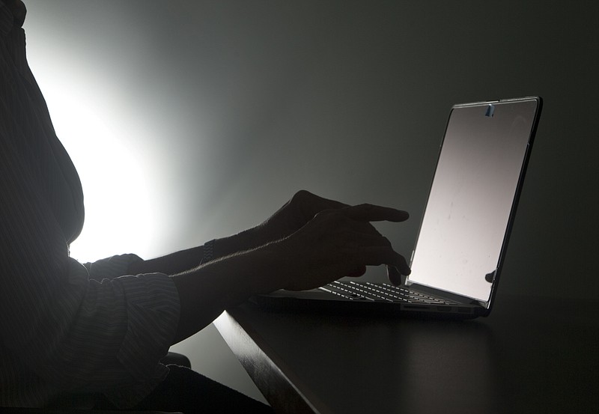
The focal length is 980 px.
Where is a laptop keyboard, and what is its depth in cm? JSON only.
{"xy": [379, 293], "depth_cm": 105.6}
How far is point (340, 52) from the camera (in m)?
1.439
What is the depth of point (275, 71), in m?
1.457
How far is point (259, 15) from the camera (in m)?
1.452
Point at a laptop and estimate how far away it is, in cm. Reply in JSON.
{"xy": [450, 222], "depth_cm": 113.2}
